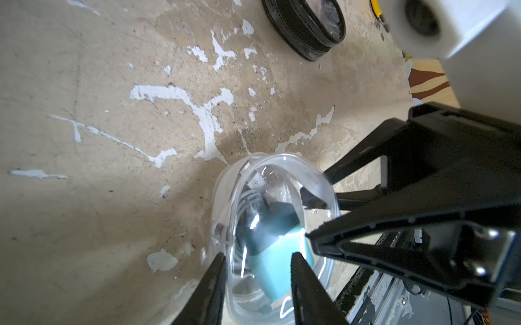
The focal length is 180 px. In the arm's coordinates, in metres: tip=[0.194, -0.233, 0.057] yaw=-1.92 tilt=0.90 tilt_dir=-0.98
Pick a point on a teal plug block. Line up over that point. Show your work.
Teal plug block: at (277, 253)
Spot straight below the gripper: (241, 255)
Error right in the image ≈ 0.018 m
Error up in the image ≈ 0.000 m
Image right, in the arm's axes = (cos(yaw), sin(yaw)) = (cos(-1.92), sin(-1.92)) = (-0.342, -0.940)
Image up, in the arm's axes = (-sin(yaw), cos(yaw)) = (0.940, -0.342)
Move = error right * image right + error up * image up = 0.018 * (-0.342, -0.940) + 0.000 * (0.940, -0.342) = (-0.006, -0.017) m
New position = tip + move = (0.194, -0.233) + (-0.006, -0.017) = (0.188, -0.250) m
Length of the move = sqrt((-0.006)^2 + (-0.017)^2) = 0.018 m
Lined up to begin with (within 0.02 m)? 0.018 < 0.02, so yes
